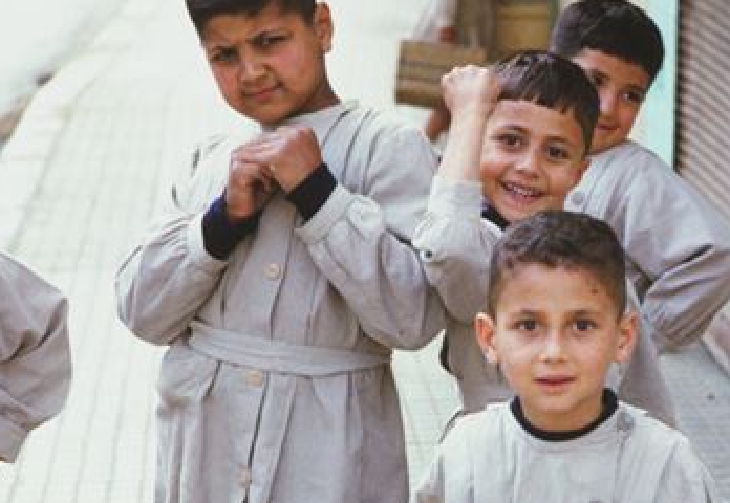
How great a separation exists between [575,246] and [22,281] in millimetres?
1045

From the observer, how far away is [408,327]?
3.59 m

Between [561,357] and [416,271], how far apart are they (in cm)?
54

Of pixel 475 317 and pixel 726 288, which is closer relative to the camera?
pixel 475 317

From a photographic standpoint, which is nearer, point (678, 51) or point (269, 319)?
point (269, 319)

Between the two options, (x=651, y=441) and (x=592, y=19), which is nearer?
(x=651, y=441)

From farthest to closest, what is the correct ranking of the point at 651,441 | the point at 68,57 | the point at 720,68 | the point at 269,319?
the point at 68,57
the point at 720,68
the point at 269,319
the point at 651,441

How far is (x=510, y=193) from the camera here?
147 inches

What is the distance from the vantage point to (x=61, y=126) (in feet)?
40.8

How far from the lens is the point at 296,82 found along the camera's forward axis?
3.70 metres

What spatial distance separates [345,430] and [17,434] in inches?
22.9

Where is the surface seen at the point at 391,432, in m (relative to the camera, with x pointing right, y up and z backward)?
(0.05, -0.33, -3.81)

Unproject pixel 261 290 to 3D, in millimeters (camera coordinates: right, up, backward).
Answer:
(-182, -69, -3706)

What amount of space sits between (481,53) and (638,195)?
21.3 feet

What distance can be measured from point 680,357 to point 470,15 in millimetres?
3680

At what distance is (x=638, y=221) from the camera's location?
4.29 meters

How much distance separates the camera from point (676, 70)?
8.73 meters

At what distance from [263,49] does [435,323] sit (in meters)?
0.56

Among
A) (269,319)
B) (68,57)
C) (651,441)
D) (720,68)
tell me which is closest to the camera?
(651,441)

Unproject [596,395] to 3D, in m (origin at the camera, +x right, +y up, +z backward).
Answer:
(0.35, -0.22, -3.16)

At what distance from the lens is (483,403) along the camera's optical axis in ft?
12.4

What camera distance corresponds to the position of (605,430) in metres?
3.15

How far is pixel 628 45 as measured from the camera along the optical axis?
4.26 m
